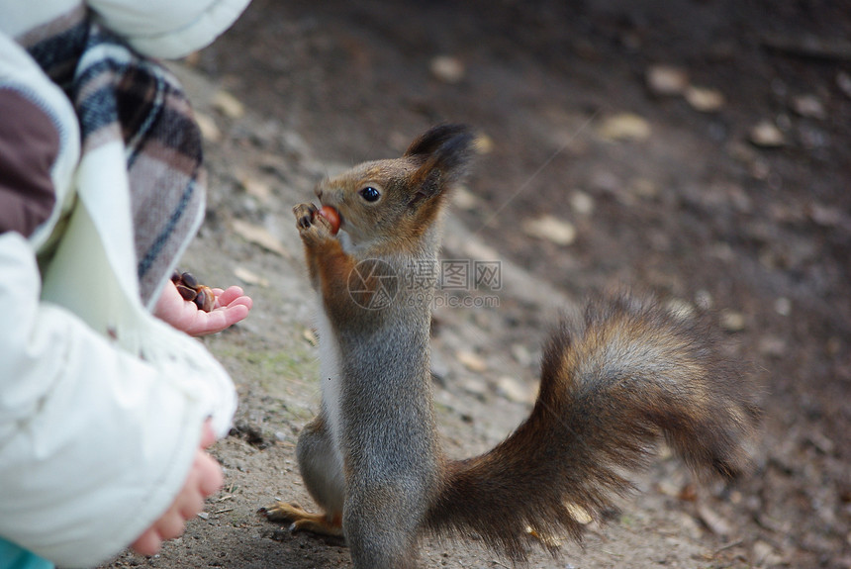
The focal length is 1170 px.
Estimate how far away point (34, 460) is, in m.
0.544
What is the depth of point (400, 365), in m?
0.792
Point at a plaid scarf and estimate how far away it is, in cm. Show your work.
Location: (137, 124)
Edge pixels: (74, 11), (184, 248)
Apparent size = √((184 - 74)² + (248 - 11)²) = 261 px
Real size ≈ 13.0 cm
Depth = focal length · real size / apparent size = 1170 · 13.0 / 261 = 58.3 cm
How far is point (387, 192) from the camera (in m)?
0.839
